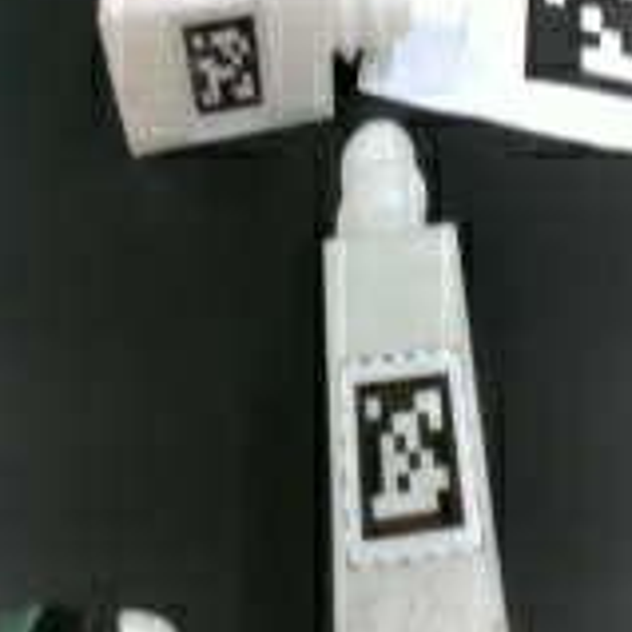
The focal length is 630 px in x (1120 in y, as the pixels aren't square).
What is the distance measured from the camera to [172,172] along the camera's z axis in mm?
194

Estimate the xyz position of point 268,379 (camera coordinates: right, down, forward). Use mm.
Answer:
(-13, 9, 167)

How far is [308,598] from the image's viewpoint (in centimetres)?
14.6

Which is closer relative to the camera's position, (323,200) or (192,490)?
(192,490)

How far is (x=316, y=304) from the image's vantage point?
0.17 m

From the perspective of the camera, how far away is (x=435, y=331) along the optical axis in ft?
0.44

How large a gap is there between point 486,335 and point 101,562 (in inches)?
4.03

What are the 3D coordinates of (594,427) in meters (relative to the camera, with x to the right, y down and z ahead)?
(0.070, 0.016, 0.155)

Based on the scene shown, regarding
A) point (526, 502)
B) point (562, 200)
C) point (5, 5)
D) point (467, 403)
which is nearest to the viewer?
point (467, 403)

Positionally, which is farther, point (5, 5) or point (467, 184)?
point (5, 5)

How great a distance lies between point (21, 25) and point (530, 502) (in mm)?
187

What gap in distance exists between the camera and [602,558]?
0.14m

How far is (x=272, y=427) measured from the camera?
16.2 cm

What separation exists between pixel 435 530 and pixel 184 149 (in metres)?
0.11

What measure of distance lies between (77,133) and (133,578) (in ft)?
0.30

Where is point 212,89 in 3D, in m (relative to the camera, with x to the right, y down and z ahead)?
(-0.031, -0.038, 0.189)

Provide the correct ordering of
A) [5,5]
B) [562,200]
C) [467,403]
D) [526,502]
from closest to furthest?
[467,403], [526,502], [562,200], [5,5]

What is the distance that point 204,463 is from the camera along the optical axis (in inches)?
6.30

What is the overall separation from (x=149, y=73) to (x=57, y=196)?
3.7 centimetres

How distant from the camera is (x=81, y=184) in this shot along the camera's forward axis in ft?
0.64

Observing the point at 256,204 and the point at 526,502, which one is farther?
the point at 256,204

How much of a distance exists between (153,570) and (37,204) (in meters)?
0.08

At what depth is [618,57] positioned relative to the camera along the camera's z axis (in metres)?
0.20
